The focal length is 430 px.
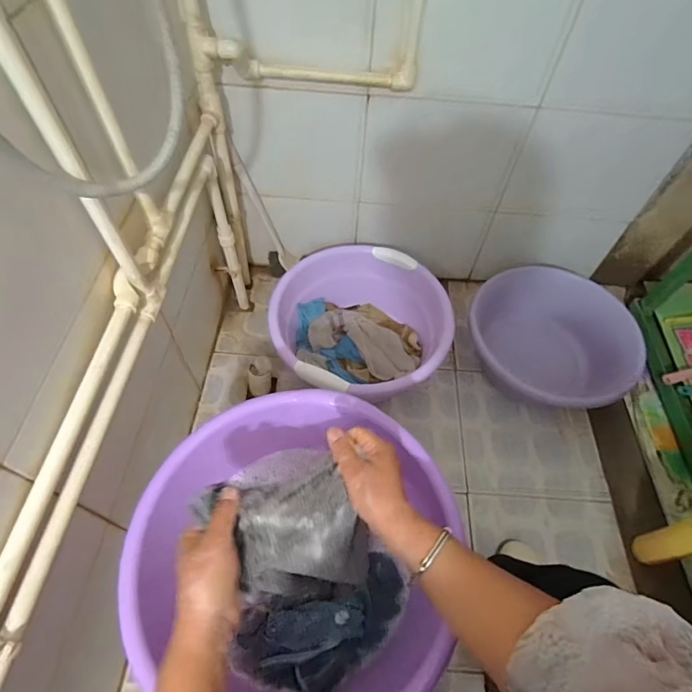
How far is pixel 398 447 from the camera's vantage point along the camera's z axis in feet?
1.78

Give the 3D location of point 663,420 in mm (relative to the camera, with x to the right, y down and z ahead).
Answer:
(691, 162, 939)

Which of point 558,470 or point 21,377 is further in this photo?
point 558,470

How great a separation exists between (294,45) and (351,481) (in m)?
0.83

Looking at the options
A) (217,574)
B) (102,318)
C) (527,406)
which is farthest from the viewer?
(527,406)

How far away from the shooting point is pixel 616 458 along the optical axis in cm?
93.0

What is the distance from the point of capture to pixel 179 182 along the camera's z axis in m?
0.68

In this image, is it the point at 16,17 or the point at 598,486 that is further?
the point at 598,486

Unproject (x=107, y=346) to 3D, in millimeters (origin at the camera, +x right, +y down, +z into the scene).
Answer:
(-298, 0, 540)

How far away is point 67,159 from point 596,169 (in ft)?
3.24

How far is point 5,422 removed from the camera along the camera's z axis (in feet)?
1.38

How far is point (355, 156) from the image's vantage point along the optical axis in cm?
92.0

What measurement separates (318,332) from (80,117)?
0.65m

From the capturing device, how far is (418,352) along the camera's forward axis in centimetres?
101.4

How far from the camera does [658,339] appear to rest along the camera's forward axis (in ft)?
3.42

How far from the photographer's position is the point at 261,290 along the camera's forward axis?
1.17 metres

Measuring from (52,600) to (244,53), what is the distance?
0.85 m

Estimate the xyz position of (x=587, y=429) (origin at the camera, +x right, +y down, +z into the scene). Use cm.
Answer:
(53.1, 18.2, 94.7)

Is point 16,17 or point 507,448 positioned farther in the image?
point 507,448

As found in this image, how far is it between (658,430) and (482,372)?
0.38m

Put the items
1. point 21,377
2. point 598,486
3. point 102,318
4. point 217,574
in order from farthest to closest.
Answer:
point 598,486 → point 102,318 → point 21,377 → point 217,574

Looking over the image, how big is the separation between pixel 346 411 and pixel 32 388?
1.149ft

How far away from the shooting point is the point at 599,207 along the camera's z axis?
1004mm
